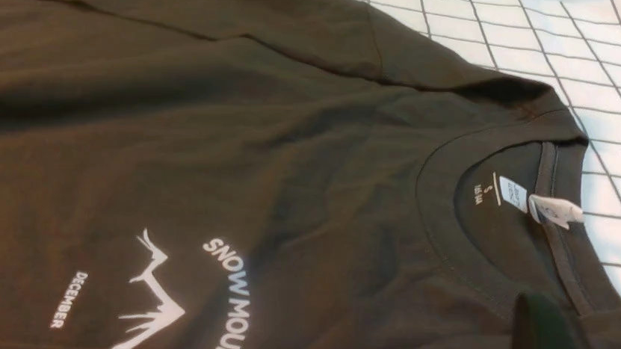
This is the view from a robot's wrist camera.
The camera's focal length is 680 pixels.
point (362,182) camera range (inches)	14.6
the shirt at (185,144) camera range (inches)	14.7
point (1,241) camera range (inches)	12.0
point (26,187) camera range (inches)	13.1
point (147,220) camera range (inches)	12.9
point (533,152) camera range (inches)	16.0
